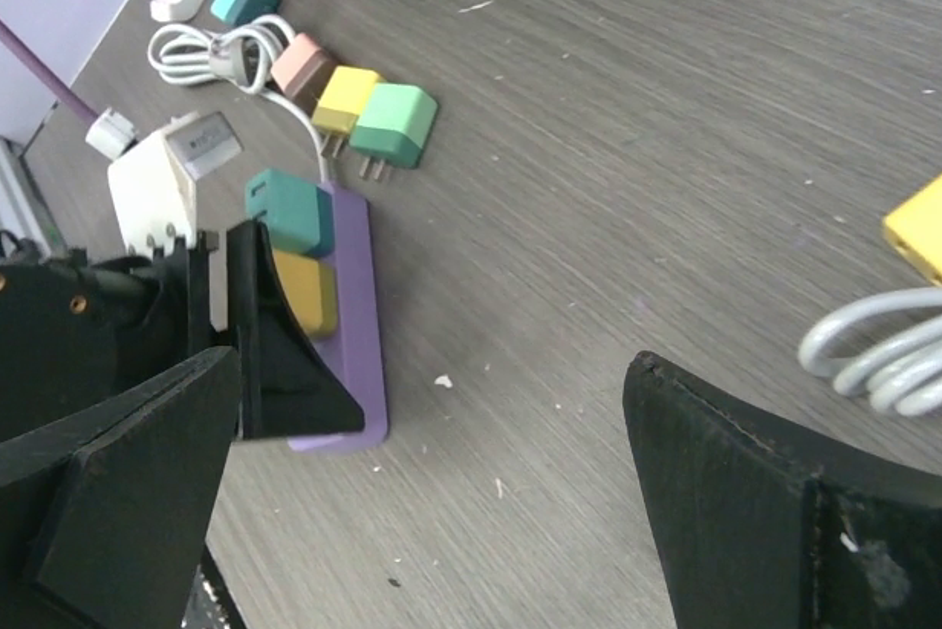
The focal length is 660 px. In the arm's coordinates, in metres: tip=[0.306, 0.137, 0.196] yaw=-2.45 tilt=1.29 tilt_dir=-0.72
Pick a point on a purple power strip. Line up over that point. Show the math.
Purple power strip: pixel (350, 348)
Where the gripper would land: (632, 450)
Gap right in the picture ≈ -0.143 m
Gap up in the picture ≈ 0.063 m
Picture right, in the arm's axes = (cos(yaw), sin(yaw)) = (cos(-2.45), sin(-2.45)) = (-0.770, -0.638)
Picture up, in the arm's axes = (-sin(yaw), cos(yaw)) = (0.638, -0.770)
Move = gap right * picture right + gap up * picture up = -0.143 * (-0.770, -0.638) + 0.063 * (0.638, -0.770) = (0.150, 0.043) m
New position = tip + move = (0.306, 0.137) + (0.150, 0.043) = (0.456, 0.180) m
Length of the move = sqrt(0.150^2 + 0.043^2) = 0.156 m
Lined up before moving (within 0.02 m)? 0.156 >= 0.02, so no
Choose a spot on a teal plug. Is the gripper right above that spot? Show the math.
Teal plug: pixel (288, 202)
Where the gripper would land: (632, 450)
Gap right in the picture ≈ -0.159 m
Gap up in the picture ≈ 0.138 m
Picture right, in the arm's axes = (cos(yaw), sin(yaw)) = (cos(-2.45), sin(-2.45)) = (-0.770, -0.638)
Picture up, in the arm's axes = (-sin(yaw), cos(yaw)) = (0.638, -0.770)
Move = gap right * picture right + gap up * picture up = -0.159 * (-0.770, -0.638) + 0.138 * (0.638, -0.770) = (0.210, -0.005) m
New position = tip + move = (0.306, 0.137) + (0.210, -0.005) = (0.516, 0.132) m
Length of the move = sqrt(0.210^2 + (-0.005)^2) = 0.210 m
Lined up (within 0.02 m)? 0.210 >= 0.02, so no
